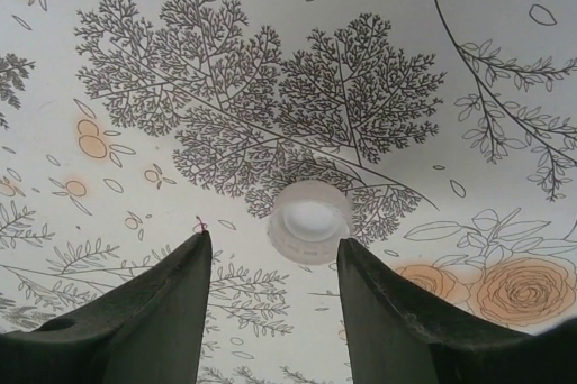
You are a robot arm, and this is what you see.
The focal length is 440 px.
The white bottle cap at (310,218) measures 3.0 cm across.
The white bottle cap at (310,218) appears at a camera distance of 16.6 cm.
